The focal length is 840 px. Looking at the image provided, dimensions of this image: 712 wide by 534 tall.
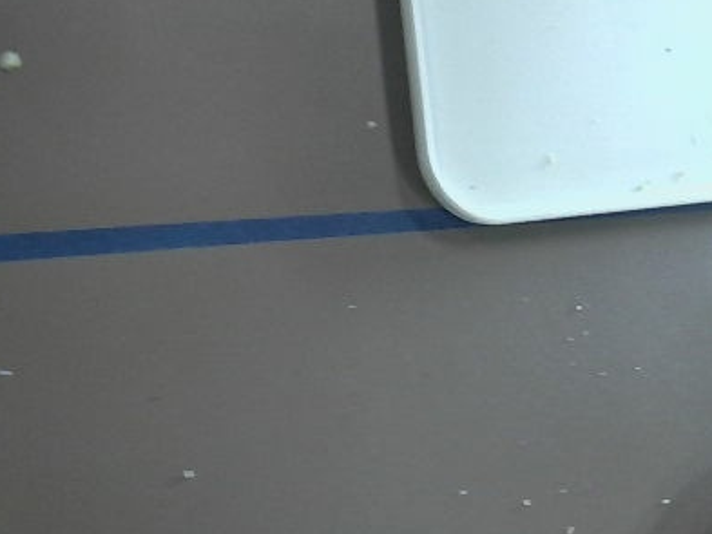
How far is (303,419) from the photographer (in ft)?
1.092

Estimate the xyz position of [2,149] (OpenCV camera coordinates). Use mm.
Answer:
(-124, -41, 288)

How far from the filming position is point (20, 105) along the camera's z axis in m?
0.292

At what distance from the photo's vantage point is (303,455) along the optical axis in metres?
0.331

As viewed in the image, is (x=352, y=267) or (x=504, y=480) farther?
(x=504, y=480)

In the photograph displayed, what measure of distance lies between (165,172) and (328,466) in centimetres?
13.2

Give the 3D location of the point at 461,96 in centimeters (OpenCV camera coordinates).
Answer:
(4.6, -7.5, 37.7)

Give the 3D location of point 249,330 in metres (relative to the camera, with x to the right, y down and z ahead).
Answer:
(-0.042, 0.025, 0.325)

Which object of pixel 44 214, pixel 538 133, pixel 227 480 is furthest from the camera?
pixel 538 133

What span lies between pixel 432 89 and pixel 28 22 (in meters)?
0.168

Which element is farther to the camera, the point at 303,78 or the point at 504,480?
the point at 504,480

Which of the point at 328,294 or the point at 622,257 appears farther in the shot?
the point at 622,257

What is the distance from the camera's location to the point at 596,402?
0.403 meters

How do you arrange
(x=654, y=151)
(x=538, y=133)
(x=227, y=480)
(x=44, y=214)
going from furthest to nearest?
(x=654, y=151) > (x=538, y=133) > (x=227, y=480) > (x=44, y=214)

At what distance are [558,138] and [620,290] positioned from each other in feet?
0.262

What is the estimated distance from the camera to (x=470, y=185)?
37.1 centimetres

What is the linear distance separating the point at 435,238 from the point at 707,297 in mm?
165

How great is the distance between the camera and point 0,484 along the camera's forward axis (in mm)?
279

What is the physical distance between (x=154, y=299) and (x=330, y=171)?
91 mm

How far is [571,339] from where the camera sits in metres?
0.399

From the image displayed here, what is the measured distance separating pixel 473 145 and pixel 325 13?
0.087 meters

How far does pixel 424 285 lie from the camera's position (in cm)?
36.4

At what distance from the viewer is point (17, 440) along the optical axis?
282 millimetres
